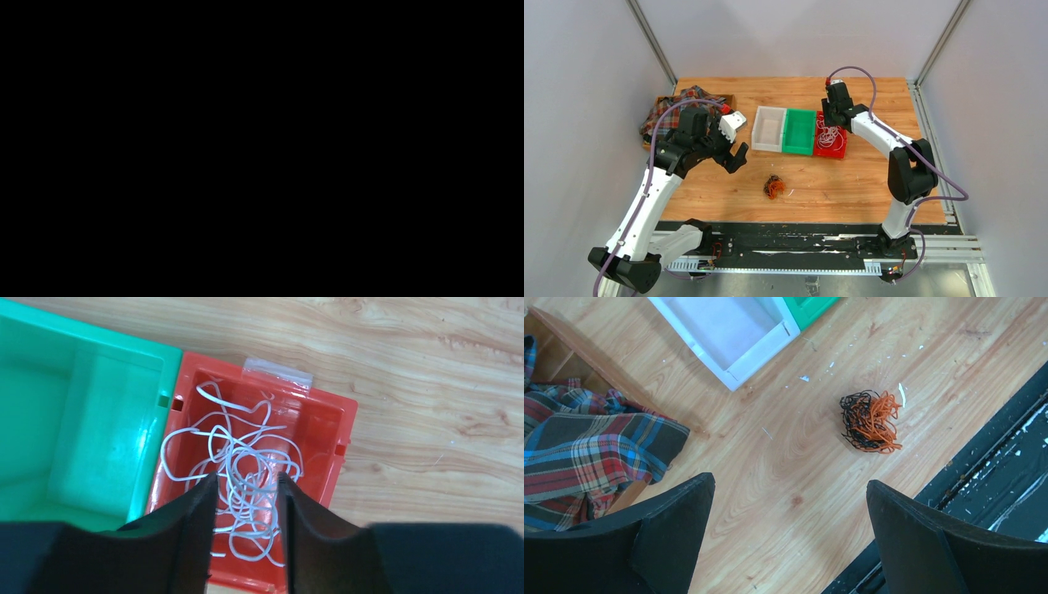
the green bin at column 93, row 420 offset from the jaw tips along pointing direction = 0.09 m.
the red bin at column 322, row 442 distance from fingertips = 0.08 m.
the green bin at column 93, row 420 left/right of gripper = Left.
